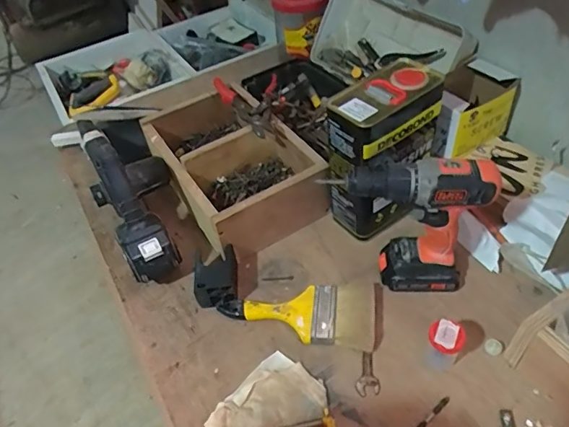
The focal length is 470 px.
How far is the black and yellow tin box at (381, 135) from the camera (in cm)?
74.9
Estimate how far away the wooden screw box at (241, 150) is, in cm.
87.4
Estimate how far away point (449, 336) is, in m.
0.587
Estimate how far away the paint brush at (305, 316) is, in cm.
70.3
